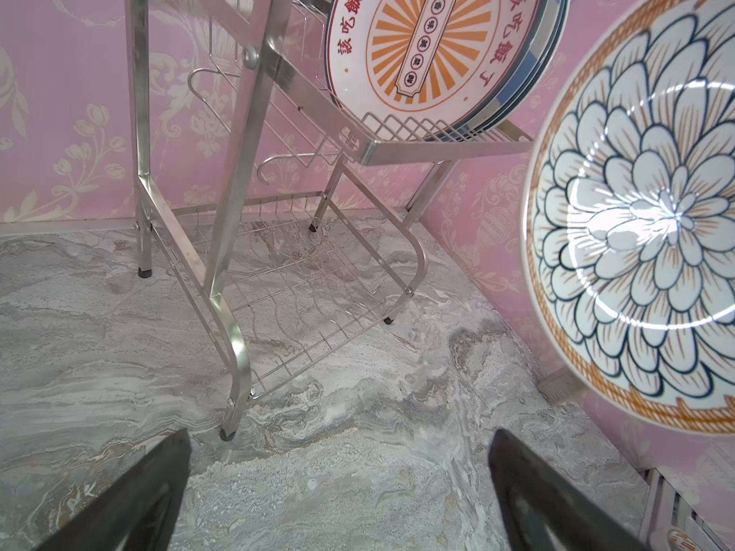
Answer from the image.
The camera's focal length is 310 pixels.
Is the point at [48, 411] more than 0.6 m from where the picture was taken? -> no
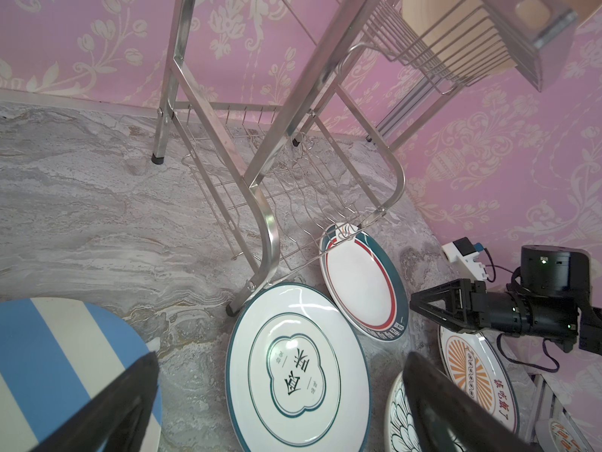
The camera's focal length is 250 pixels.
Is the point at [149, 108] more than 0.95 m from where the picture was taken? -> no
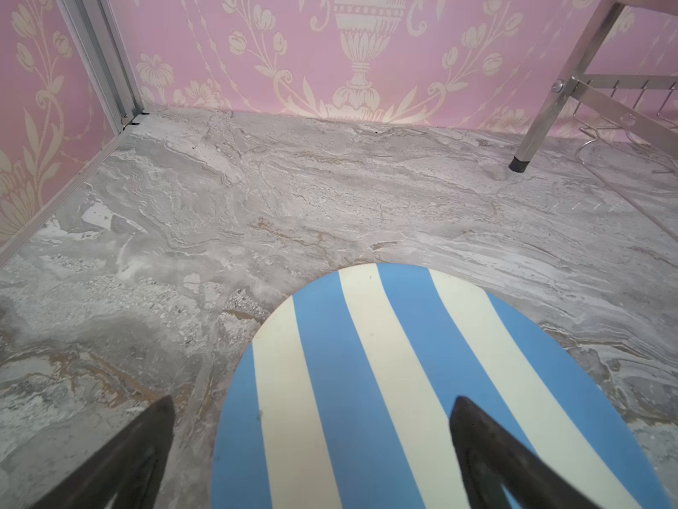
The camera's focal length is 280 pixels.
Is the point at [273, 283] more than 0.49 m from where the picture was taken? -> no
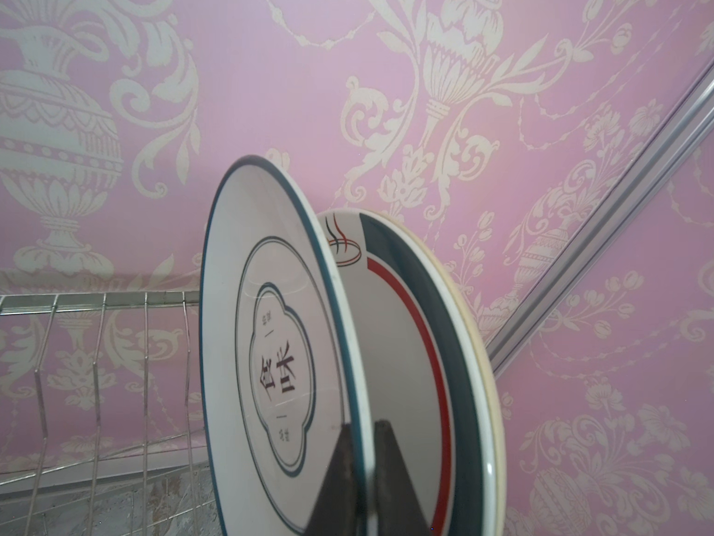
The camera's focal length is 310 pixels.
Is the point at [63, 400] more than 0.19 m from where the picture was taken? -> yes
